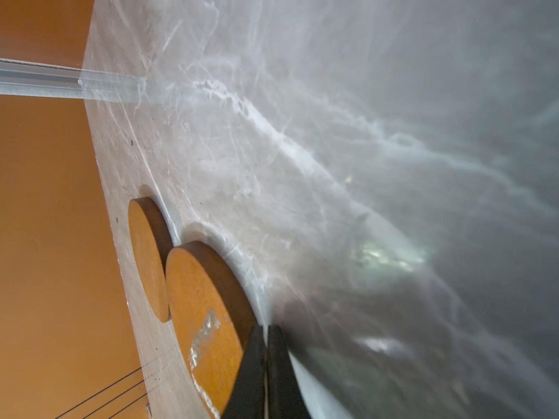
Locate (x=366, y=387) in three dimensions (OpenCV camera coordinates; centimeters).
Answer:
(2.5, 4.9, 7.2)

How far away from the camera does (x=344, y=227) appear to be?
0.067 m

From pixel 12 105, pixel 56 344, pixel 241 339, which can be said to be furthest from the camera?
pixel 56 344

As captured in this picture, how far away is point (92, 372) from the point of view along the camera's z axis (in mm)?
513

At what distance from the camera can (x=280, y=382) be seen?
0.066 m

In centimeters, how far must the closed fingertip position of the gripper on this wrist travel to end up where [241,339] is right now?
1.5

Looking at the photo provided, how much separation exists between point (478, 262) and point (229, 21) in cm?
10.0

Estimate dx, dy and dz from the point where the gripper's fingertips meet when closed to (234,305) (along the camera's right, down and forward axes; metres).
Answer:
(-0.016, -0.006, 0.014)

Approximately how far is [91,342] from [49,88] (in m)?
0.488

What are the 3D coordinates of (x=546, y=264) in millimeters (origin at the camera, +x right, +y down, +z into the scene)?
(43, 8, 41)

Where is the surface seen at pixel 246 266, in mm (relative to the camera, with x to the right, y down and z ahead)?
(-15, 24, 108)

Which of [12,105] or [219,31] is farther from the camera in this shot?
[12,105]

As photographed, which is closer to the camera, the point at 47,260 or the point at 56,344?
the point at 47,260

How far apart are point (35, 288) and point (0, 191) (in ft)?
0.578

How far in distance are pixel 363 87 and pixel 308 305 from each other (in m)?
0.065

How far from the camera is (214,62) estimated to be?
0.313ft

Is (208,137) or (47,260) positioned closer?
(208,137)

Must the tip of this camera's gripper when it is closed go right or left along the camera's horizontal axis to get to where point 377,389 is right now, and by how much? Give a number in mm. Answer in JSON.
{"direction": "right", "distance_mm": 33}

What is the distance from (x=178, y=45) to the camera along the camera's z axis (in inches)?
4.54

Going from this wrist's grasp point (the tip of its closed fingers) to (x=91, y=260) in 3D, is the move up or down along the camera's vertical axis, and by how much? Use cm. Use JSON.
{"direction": "down", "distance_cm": 5.1}

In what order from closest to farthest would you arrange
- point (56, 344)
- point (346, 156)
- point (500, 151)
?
point (500, 151) < point (346, 156) < point (56, 344)

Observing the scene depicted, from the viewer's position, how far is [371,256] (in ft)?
0.204

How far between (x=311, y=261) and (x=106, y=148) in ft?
1.211

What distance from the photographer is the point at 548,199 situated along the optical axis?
0.039 m

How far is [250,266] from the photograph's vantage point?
0.105 metres

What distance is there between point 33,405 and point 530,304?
29.74 inches

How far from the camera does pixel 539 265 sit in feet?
0.135
